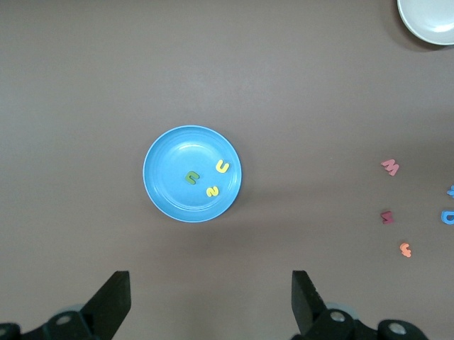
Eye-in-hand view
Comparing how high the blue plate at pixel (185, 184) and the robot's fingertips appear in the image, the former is higher.
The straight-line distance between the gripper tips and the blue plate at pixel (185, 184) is 0.418 metres.
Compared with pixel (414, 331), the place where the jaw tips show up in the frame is higher.
